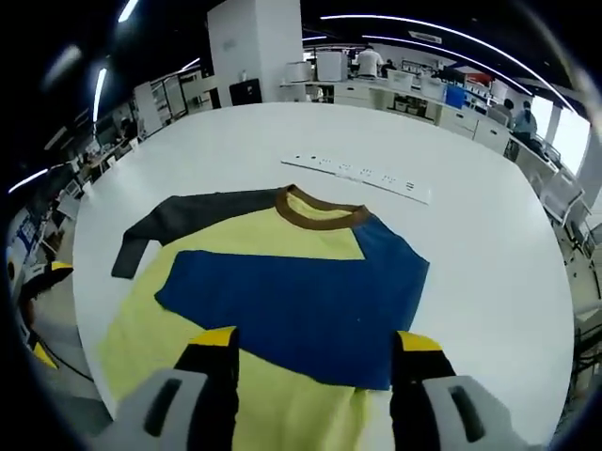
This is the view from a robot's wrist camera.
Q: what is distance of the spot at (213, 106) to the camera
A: I'd estimate 2.511 m.
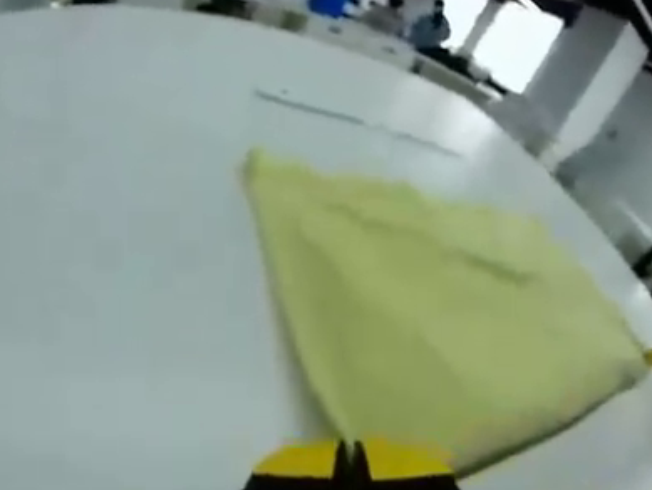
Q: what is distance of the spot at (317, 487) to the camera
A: I'd estimate 0.076 m.
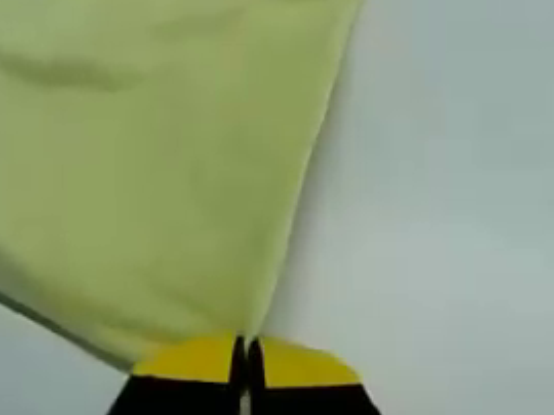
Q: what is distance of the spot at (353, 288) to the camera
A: I'd estimate 0.137 m.
